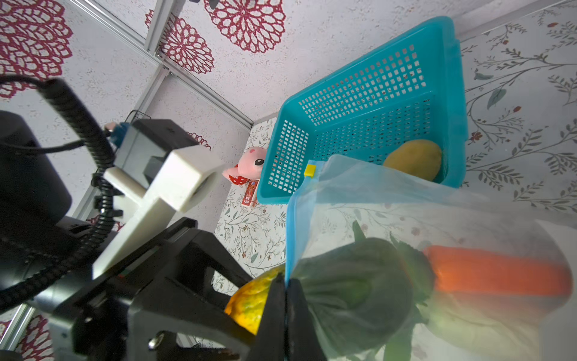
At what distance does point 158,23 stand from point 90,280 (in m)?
0.664

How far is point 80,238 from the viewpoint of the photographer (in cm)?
14.4

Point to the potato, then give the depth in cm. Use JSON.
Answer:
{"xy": [413, 159], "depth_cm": 28.5}

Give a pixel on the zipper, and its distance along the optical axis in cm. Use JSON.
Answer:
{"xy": [291, 234], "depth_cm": 11.0}

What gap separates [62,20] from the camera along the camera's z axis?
0.560 meters

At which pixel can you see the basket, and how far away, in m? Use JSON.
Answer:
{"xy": [359, 87], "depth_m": 0.405}

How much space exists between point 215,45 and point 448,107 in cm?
61.9

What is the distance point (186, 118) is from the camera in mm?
768

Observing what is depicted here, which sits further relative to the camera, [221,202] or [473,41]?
[221,202]

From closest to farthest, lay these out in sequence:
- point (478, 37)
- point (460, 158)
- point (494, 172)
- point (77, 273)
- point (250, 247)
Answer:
1. point (77, 273)
2. point (460, 158)
3. point (494, 172)
4. point (478, 37)
5. point (250, 247)

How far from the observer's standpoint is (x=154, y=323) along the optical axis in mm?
104

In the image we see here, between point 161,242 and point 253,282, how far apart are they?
74 mm

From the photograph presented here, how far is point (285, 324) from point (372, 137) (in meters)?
0.403

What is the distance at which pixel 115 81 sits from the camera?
63.4 cm

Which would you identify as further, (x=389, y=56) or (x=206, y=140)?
(x=206, y=140)

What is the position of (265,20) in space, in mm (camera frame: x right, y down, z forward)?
(-53, -353, 490)

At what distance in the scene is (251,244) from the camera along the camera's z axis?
56.2 cm

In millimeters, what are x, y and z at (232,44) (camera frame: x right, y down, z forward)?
(-158, -353, 581)

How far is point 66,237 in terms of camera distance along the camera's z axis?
0.457 feet

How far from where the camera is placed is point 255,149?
59.3 cm
